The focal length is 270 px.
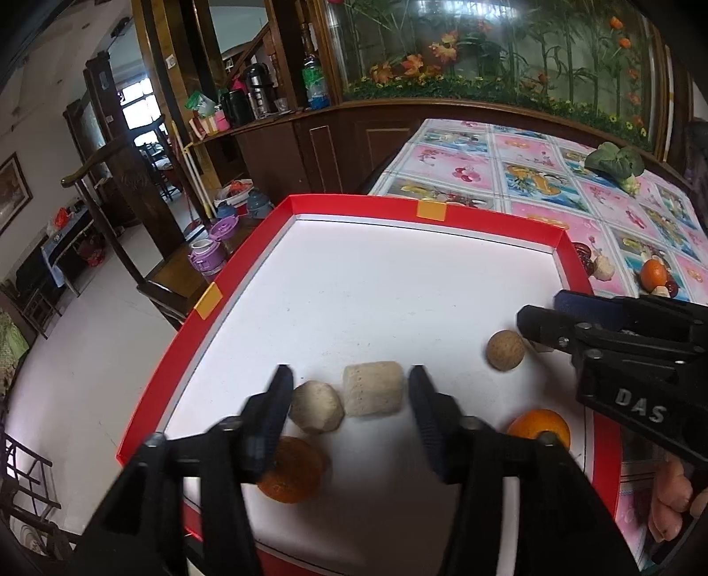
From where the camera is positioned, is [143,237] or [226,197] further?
[143,237]

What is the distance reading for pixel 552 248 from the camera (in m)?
0.192

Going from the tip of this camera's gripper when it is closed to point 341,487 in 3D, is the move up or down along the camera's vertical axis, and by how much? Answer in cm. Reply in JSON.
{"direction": "down", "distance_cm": 5.5}

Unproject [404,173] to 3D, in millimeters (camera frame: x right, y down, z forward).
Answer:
(69, -162, 319)

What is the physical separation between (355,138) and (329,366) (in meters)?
1.405

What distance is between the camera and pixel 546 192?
276mm

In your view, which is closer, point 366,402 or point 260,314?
point 366,402

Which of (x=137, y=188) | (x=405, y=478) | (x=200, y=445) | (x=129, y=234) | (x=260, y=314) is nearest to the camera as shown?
(x=200, y=445)

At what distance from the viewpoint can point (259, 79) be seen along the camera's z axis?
3.872 ft

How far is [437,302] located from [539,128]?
50.56 inches

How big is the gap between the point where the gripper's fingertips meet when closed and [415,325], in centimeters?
5.6

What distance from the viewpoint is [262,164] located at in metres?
1.384

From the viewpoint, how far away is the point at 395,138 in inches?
46.14

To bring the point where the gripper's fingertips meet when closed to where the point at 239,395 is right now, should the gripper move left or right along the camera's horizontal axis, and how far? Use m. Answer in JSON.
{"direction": "left", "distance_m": 0.066}

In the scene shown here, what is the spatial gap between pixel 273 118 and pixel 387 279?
4.776 feet

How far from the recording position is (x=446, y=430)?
2.80 inches

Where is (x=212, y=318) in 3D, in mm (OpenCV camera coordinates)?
(-97, 13, 173)

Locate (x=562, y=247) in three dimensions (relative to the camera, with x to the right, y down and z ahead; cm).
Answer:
(17.9, -4.5, 17.7)

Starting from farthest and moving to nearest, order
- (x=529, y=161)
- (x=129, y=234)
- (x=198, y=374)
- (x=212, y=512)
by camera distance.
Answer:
(x=129, y=234), (x=529, y=161), (x=198, y=374), (x=212, y=512)

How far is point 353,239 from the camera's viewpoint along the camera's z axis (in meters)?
0.229

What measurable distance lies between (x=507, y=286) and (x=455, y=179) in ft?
0.648

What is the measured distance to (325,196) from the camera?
237 millimetres

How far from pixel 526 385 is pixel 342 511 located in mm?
120

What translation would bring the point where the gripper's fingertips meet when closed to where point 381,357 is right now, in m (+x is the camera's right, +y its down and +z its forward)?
(0.017, -0.002, 0.022)

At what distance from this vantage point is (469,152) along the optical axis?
37.9 centimetres

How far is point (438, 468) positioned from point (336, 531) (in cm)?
7.2

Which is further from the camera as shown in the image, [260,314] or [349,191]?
[349,191]
